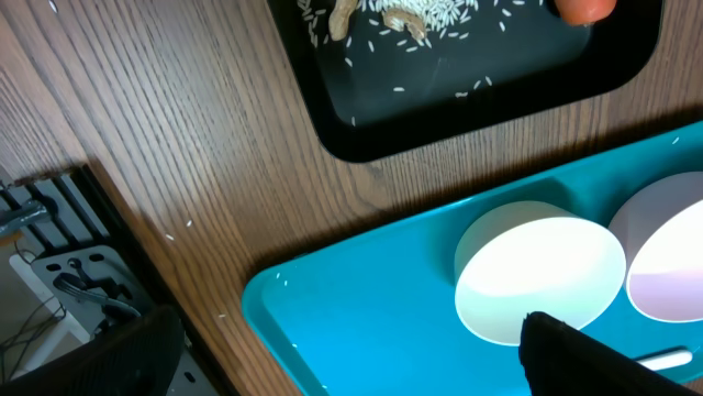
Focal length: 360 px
approach-axis distance from the fingertips to the teal tray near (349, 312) ... 17.9 centimetres
